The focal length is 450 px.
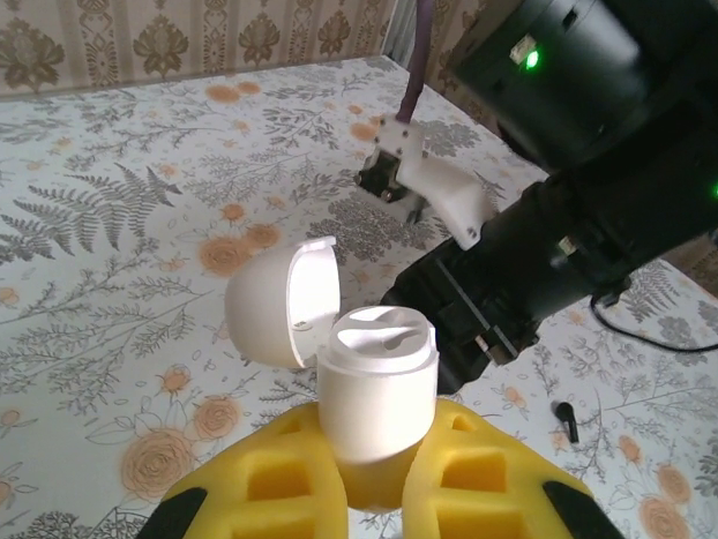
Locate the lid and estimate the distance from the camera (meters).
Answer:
(282, 308), 0.069 meters

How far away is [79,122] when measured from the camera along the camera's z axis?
17.64 inches

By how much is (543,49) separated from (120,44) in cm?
53.1

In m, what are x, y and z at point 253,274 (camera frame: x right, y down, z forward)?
(-0.017, 0.001, 0.074)

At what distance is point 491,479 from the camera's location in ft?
0.229

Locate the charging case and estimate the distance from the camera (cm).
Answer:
(379, 395), 6.9 cm

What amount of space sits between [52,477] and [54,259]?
164 millimetres

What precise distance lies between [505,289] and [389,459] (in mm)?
154

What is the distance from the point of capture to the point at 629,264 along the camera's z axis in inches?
7.30

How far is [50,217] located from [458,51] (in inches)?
13.78

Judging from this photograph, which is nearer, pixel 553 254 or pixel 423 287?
pixel 553 254

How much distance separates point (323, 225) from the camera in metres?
0.445

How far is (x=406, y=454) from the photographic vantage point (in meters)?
0.072

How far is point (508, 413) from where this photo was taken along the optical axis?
0.357 meters

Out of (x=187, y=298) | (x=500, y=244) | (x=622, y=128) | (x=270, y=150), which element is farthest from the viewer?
(x=270, y=150)

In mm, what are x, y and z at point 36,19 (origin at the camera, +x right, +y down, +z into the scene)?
(-320, -248, 446)

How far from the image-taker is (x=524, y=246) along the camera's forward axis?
0.656 feet

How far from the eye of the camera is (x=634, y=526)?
32.1 centimetres

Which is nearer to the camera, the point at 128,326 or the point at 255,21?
the point at 128,326
